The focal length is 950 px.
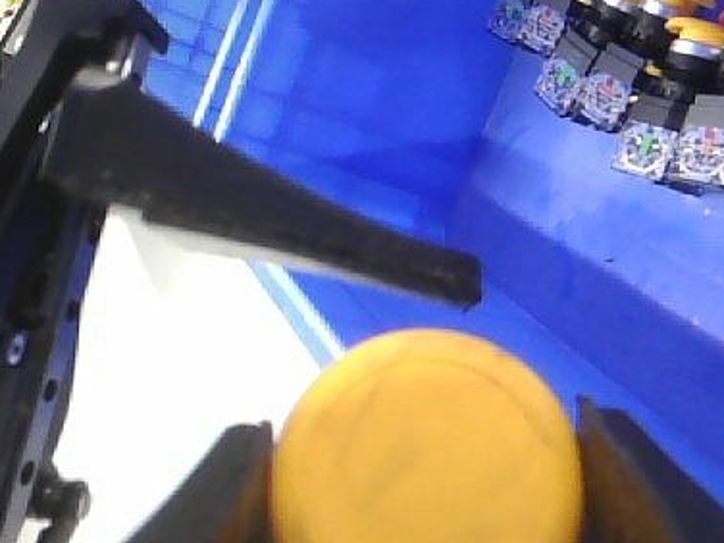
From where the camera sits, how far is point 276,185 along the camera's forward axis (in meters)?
0.17

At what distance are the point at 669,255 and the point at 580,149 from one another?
0.10 meters

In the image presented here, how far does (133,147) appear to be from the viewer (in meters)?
0.17

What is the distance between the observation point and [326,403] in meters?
0.11

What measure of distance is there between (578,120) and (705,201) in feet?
0.34

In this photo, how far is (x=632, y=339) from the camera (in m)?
0.45

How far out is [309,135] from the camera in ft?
1.83

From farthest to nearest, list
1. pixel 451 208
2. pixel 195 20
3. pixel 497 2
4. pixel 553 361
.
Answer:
pixel 195 20 → pixel 451 208 → pixel 497 2 → pixel 553 361

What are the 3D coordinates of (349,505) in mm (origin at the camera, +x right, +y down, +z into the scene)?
(-1, 26, 109)

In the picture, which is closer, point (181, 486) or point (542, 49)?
point (181, 486)

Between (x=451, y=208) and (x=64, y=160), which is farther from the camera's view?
(x=451, y=208)

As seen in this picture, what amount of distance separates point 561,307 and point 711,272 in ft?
0.33

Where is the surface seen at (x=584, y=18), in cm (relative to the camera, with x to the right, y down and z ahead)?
(12.0, -13.7, 50.2)

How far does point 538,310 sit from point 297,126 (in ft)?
0.57

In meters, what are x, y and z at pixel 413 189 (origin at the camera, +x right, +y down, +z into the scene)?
(0.032, -0.052, 0.598)

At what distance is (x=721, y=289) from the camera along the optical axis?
0.40m

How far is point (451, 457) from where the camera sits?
0.363 ft

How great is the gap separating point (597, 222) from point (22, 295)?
1.186 ft

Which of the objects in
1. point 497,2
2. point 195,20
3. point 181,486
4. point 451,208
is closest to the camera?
point 181,486

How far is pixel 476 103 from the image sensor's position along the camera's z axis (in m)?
0.59

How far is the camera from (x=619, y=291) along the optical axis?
461 mm

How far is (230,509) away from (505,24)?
51.1 cm

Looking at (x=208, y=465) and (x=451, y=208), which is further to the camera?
(x=451, y=208)
